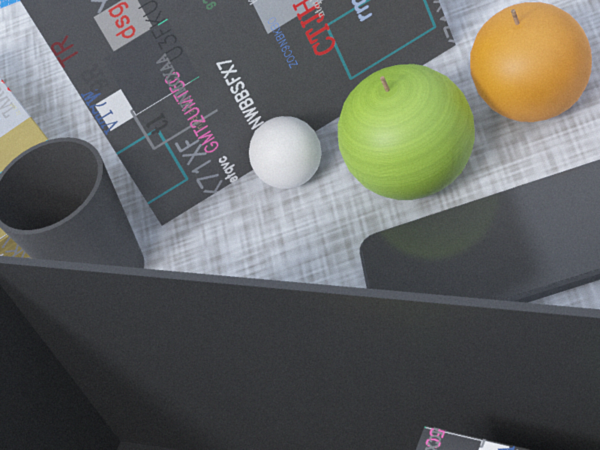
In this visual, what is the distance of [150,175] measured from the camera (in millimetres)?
1045

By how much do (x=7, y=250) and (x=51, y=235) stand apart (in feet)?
0.296

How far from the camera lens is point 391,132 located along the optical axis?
0.968 meters

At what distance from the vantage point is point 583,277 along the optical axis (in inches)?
36.86

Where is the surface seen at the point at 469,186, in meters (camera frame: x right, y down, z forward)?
(0.097, -0.022, 1.012)

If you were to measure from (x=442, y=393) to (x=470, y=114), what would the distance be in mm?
232

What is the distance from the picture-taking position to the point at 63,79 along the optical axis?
3.912ft

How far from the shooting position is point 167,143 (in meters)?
1.036

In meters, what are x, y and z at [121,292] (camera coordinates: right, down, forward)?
(-0.084, 0.032, 0.835)

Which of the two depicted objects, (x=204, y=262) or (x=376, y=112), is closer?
(x=376, y=112)

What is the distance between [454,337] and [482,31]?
288mm

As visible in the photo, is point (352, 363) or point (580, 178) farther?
point (580, 178)

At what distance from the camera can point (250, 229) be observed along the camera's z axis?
1.048m

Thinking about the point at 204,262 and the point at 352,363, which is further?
the point at 204,262

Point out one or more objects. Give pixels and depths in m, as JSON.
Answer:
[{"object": "cup", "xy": [57, 193], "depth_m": 1.048}]

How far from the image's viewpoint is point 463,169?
1022mm

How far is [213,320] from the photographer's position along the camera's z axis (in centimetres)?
82.7

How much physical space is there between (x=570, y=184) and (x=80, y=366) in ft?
0.939
